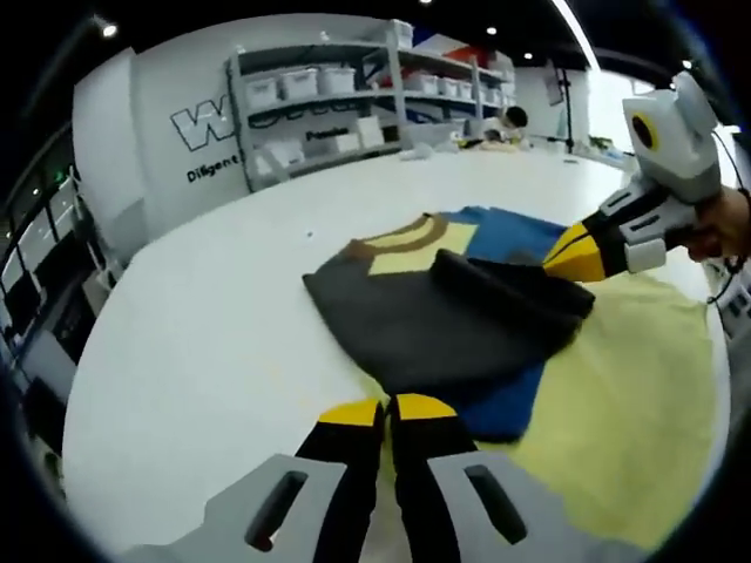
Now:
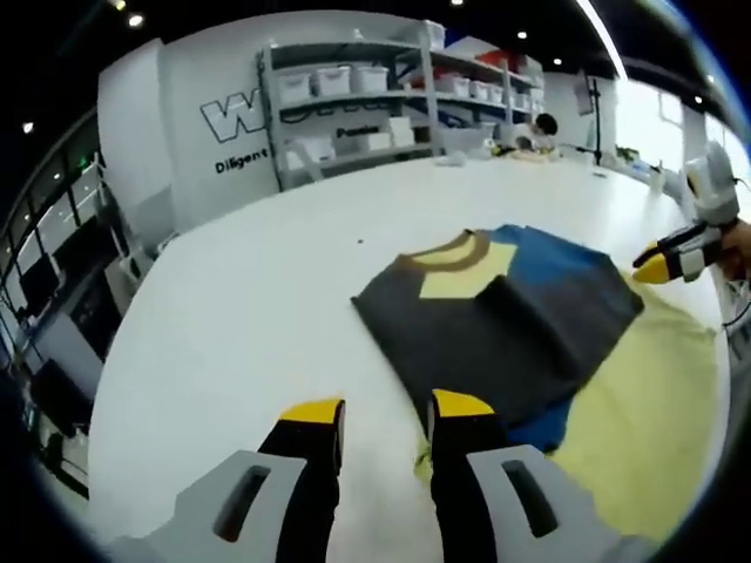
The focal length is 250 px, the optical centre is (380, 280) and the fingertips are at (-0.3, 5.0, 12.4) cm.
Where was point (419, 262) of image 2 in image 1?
[371, 245]
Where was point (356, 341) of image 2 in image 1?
[306, 320]
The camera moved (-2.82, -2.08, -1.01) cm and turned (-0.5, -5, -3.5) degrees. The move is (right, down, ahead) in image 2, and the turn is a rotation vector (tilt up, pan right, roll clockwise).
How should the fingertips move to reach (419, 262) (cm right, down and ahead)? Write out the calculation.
Same point in image 1: (371, 245)
Lens distortion: small
With the camera's turn undone = (371, 245) rotated by (0.5, 5, 3.5) degrees = (395, 243)
Disparity in x = 395 - 419 = -24 px
Pixels from centre = 395 - 380 = 15 px
Depth = (focal length * move right - pixels from centre * move ahead) / disparity = (250 * (-2.82) - 15 * (-1.01)) / (-24) = (-705 - (-15.15)) / (-24) = -689.85 / (-24) = 28.7 cm
Right of the camera = (x - centre x) * depth / focal length = (419 - 380) * 28.7 / 250 = 4.5 cm
Down from the camera = (y - centre y) * depth / focal length = (262 - 280) * 28.7 / 250 = -2.1 cm
Offset = (right, down, depth) - fingertips = (4.5, -2.1, 28.7) - (-0.3, 5.0, 12.4) = (4.8, -7.1, 16.3) cm
Is that point where the fingertips would close? no
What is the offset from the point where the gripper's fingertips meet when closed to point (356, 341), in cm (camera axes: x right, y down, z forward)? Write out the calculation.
Same point in image 1: (306, 320)
Lens distortion: too large to triangulate
Estimated depth ≈ 21.4 cm
Right of the camera ≈ -2.1 cm
Down from the camera ≈ 5.4 cm
Offset = (right, down, depth) - fingertips = (-2.1, 5.4, 21.4) - (-0.3, 5.0, 12.4) = (-1.8, 0.4, 9.0) cm
Is that point where the fingertips would close? no
